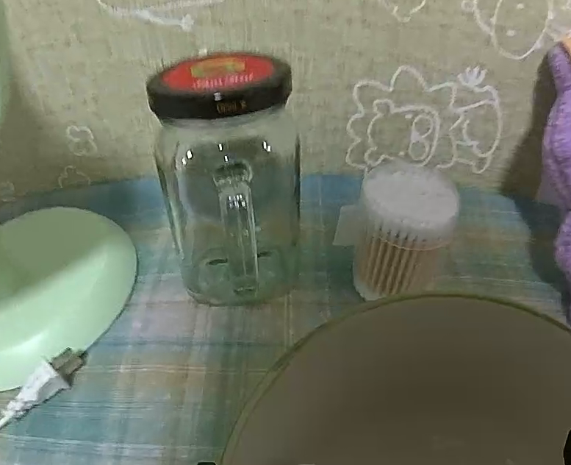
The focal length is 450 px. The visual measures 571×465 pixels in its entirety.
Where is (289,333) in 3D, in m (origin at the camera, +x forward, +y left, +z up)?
(0.263, -0.003, -0.060)

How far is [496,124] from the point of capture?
0.336 m

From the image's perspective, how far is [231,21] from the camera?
0.977 feet

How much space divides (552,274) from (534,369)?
22.6 centimetres

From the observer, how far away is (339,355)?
0.397 feet

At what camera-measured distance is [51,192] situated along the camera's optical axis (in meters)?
0.381

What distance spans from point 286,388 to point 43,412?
0.187m

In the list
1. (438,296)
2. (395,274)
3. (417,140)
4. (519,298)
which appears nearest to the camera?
(438,296)

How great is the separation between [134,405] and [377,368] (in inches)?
6.11

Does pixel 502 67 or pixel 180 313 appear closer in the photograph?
pixel 180 313

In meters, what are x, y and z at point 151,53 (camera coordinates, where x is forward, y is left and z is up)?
(0.310, 0.094, 0.139)

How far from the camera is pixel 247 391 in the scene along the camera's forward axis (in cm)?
23.1

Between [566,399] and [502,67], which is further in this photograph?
[502,67]

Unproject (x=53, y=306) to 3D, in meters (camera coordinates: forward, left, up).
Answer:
(0.257, 0.146, -0.040)

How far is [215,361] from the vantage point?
0.809 ft

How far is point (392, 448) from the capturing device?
0.132 metres

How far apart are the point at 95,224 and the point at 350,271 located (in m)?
0.190

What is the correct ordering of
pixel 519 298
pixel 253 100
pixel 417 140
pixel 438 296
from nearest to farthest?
1. pixel 438 296
2. pixel 253 100
3. pixel 519 298
4. pixel 417 140

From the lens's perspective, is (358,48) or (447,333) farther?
(358,48)

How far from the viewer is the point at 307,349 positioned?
11.4 cm

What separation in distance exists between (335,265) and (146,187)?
0.176 m

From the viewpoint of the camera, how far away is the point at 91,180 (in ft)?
1.243

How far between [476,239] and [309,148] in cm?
14.9
